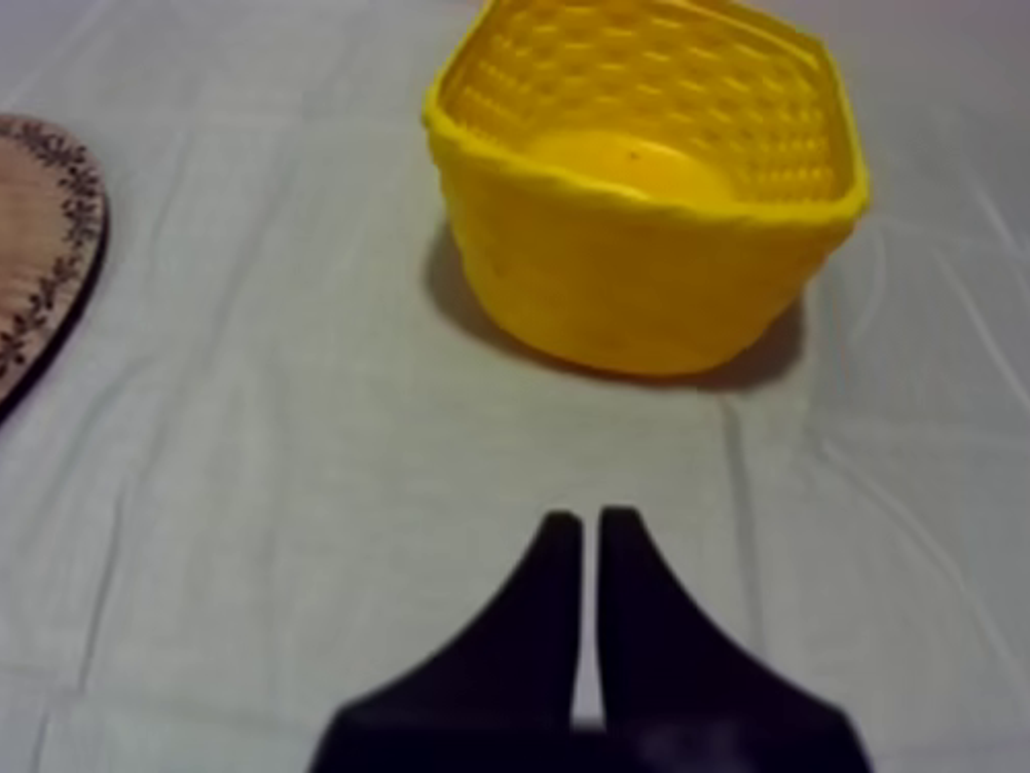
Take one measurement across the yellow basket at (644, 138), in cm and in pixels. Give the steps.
Actual span: about 16.4 cm
Opposite edges: (443, 187), (866, 187)
Apparent span = 866 - 443 = 423 px
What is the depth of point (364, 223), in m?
0.38
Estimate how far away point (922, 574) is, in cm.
31.5
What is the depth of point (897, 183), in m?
0.52
